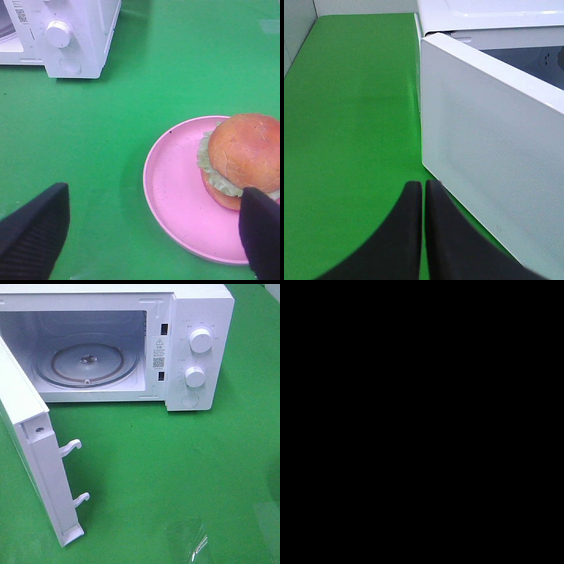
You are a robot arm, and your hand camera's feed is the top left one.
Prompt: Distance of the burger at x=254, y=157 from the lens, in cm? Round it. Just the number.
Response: 30

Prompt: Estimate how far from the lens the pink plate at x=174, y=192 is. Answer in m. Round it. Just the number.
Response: 0.37

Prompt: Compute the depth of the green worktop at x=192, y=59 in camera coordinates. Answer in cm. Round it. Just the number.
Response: 55

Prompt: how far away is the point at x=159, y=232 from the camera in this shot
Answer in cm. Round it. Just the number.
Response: 35

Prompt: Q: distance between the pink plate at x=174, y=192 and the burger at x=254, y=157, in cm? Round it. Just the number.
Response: 12

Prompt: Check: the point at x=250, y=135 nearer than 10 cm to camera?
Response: nope

